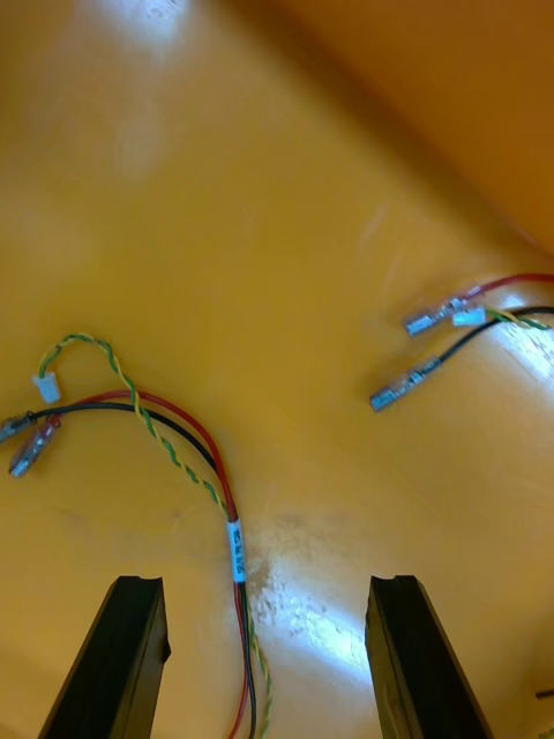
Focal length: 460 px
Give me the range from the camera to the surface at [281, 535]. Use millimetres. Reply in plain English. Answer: About 152 mm from the camera.
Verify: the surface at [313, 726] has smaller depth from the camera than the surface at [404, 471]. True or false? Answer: False.
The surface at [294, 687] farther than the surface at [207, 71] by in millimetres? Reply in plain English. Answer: The gap is 62 mm.
